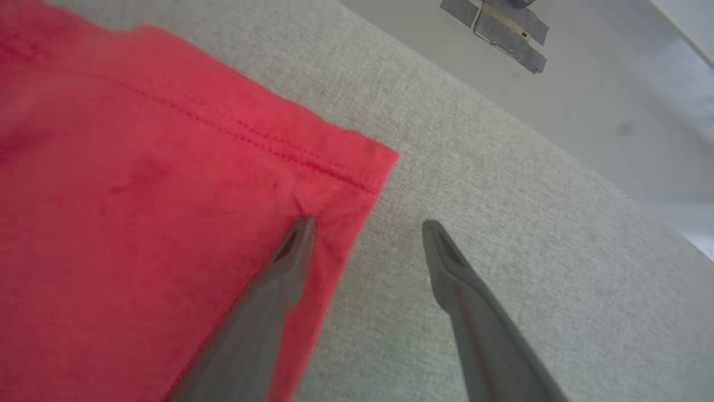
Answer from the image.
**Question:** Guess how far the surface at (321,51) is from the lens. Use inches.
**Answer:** 5.1 in

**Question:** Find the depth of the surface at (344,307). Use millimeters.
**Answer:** 113 mm

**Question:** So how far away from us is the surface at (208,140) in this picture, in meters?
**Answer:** 0.097 m

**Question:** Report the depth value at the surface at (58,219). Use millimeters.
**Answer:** 79 mm

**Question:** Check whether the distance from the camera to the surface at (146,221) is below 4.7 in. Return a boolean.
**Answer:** true

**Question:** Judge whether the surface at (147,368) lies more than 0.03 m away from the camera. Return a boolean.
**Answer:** true

